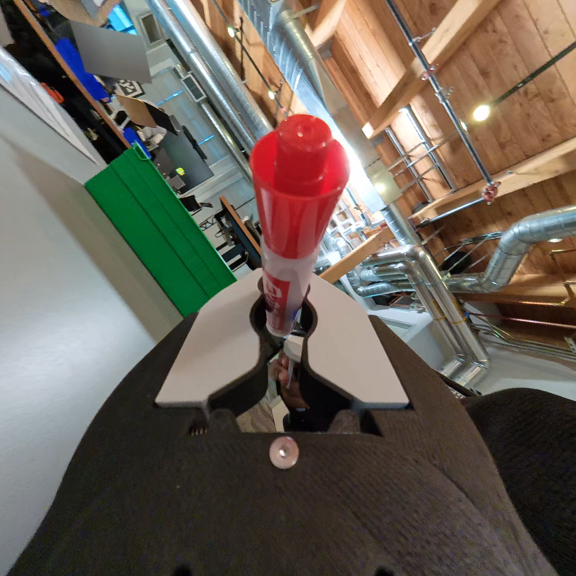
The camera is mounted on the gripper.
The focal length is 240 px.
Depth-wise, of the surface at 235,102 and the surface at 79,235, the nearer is the surface at 79,235.
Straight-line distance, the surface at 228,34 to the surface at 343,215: 3.88 m.
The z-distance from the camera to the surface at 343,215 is 4.84 m.
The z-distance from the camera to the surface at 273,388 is 3.56 m.
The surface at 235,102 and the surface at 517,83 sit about 4.64 m from each other.
